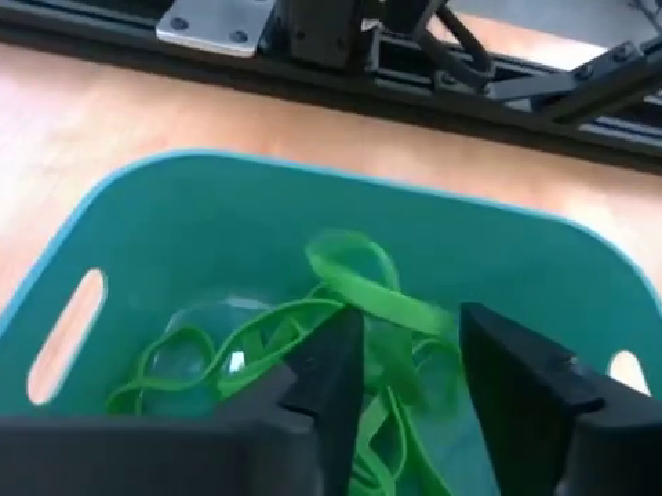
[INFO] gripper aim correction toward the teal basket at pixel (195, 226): Left: 65mm / up: 16mm.
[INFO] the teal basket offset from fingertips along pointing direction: 35mm.
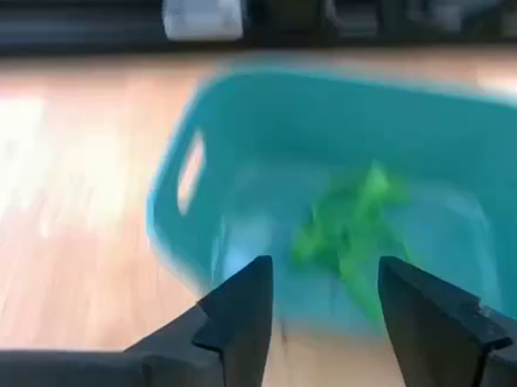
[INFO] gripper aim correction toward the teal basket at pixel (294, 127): Left: 10mm / up: 32mm.
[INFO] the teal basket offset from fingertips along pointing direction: 90mm.
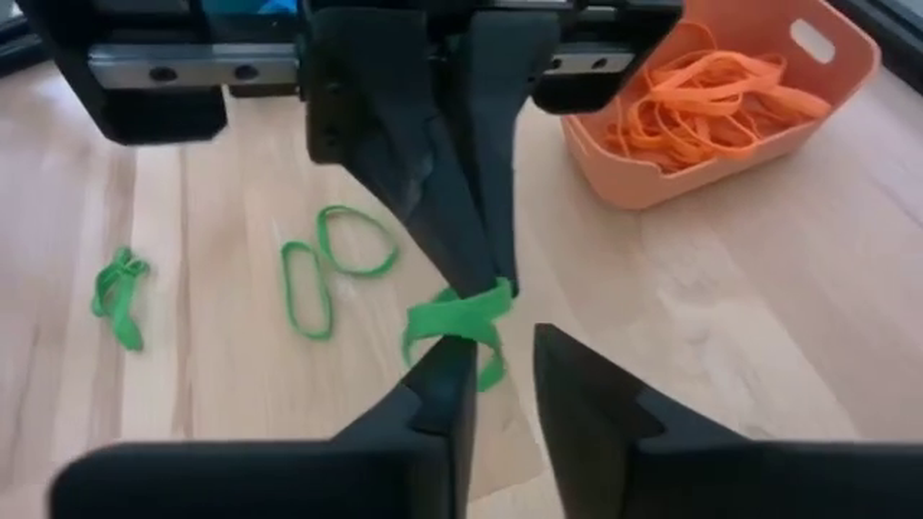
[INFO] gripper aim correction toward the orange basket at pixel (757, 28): Right: 170mm / up: 90mm.
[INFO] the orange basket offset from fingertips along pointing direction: 224mm.
